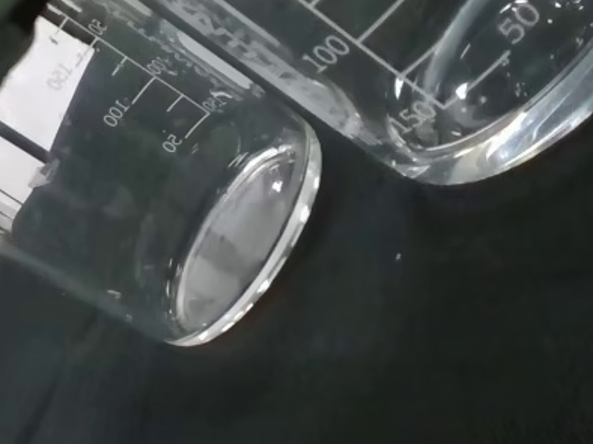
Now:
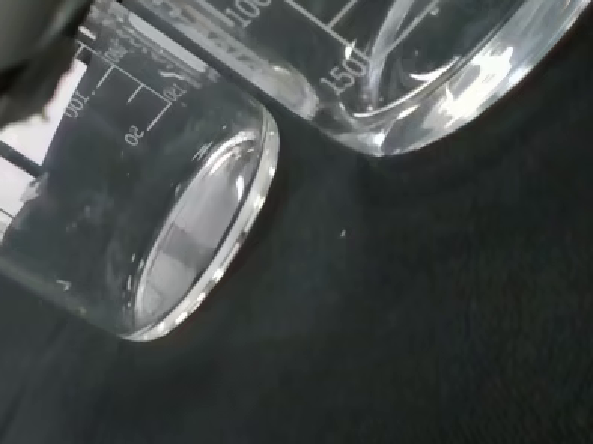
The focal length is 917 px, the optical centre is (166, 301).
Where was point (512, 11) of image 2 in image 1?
[580, 56]
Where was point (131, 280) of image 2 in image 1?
[169, 285]
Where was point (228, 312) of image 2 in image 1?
[279, 324]
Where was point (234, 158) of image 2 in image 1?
[271, 169]
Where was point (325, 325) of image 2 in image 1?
[388, 347]
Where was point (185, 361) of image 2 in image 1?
[236, 370]
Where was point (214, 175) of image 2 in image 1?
[252, 184]
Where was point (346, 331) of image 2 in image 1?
[411, 355]
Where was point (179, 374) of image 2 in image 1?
[231, 382]
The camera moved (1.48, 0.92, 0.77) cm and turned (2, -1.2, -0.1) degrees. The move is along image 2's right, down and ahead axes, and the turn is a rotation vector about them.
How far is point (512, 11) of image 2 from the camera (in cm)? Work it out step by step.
In image 1: (580, 56)
Lens distortion: small
With the camera's turn undone = (580, 56) rotated by (-2, 1.2, 0.1) degrees = (600, 89)
Parallax in x = 600 - 512 = 88 px
Pixels from centre = 600 - 166 = 434 px
Depth = (focal length · move right - pixels from centre · move ahead) / parallax = (917 · 1.48 - 434 · 0.77) / 88 = (1357.16 - 334.18) / 88 = 1022.98 / 88 = 11.6 cm
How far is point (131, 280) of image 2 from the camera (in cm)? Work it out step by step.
In image 1: (169, 285)
Lens distortion: small
With the camera's turn undone = (169, 285) rotated by (-2, 1.2, 0.1) degrees = (188, 317)
Parallax in x = 188 - 131 = 57 px
Pixels from centre = 188 - 166 = 22 px
Depth = (focal length · move right - pixels from centre · move ahead) / parallax = (917 · 1.48 - 22 · 0.77) / 57 = (1357.16 - 16.94) / 57 = 1340.22 / 57 = 23.5 cm
